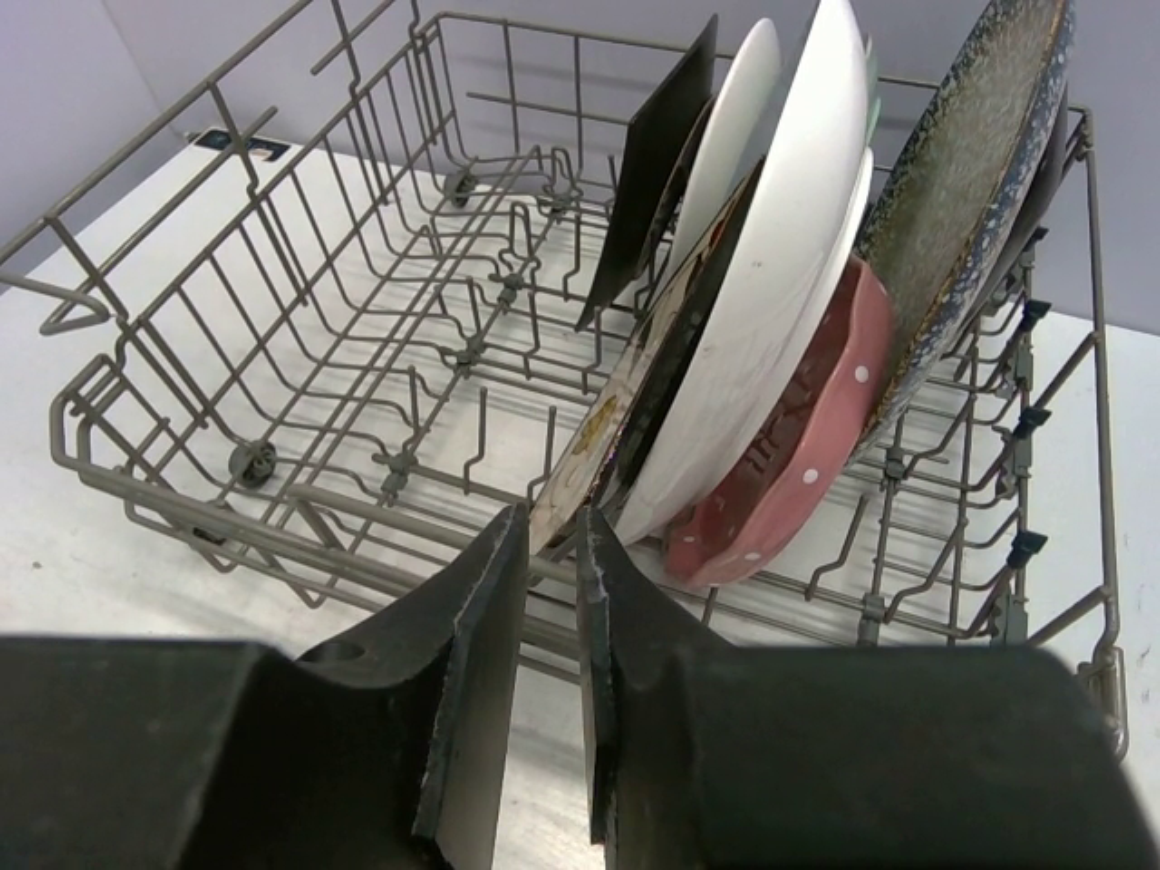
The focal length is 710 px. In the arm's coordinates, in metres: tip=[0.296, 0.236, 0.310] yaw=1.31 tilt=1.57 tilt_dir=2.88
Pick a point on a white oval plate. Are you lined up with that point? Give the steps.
White oval plate: at (774, 298)
Spot straight below the gripper: (599, 815)
Error right in the picture ≈ 0.061 m
Error up in the picture ≈ 0.079 m
Picture right, in the arm's axes = (cos(yaw), sin(yaw)) = (cos(1.31), sin(1.31)) = (0.258, 0.966)
Picture up, in the arm's axes = (-sin(yaw), cos(yaw)) = (-0.966, 0.258)
Move = error right × picture right + error up × picture up = 0.061 × (0.258, 0.966) + 0.079 × (-0.966, 0.258) = (-0.061, 0.079) m
Target = tip + move = (0.296, 0.236) + (-0.061, 0.079) = (0.235, 0.315) m
Length of the move = √((-0.061)² + 0.079²) = 0.100 m
Lined up (within 0.02 m)? 0.100 ≥ 0.02, so no
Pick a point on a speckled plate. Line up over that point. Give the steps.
Speckled plate: at (972, 116)
Spot straight below the gripper: (599, 815)
Error right in the picture ≈ 0.212 m
Error up in the picture ≈ 0.297 m
Picture right, in the arm's axes = (cos(yaw), sin(yaw)) = (cos(1.31), sin(1.31)) = (0.258, 0.966)
Picture up, in the arm's axes = (-sin(yaw), cos(yaw)) = (-0.966, 0.258)
Move = error right × picture right + error up × picture up = 0.212 × (0.258, 0.966) + 0.297 × (-0.966, 0.258) = (-0.232, 0.281) m
Target = tip + move = (0.296, 0.236) + (-0.232, 0.281) = (0.064, 0.517) m
Length of the move = √((-0.232)² + 0.281²) = 0.364 m
Lined up already (within 0.02 m)? 0.364 ≥ 0.02, so no
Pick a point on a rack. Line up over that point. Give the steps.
Rack: at (328, 388)
Spot straight below the gripper: (599, 815)
Error right in the picture ≈ -0.204 m
Error up in the picture ≈ 0.292 m
Picture right, in the arm's axes = (cos(yaw), sin(yaw)) = (cos(1.31), sin(1.31)) = (0.258, 0.966)
Picture up, in the arm's axes = (-sin(yaw), cos(yaw)) = (-0.966, 0.258)
Move = error right × picture right + error up × picture up = -0.204 × (0.258, 0.966) + 0.292 × (-0.966, 0.258) = (-0.335, -0.122) m
Target = tip + move = (0.296, 0.236) + (-0.335, -0.122) = (-0.039, 0.114) m
Length of the move = √((-0.335)² + (-0.122)²) = 0.357 m
Lined up already (within 0.02 m)? 0.357 ≥ 0.02, so no
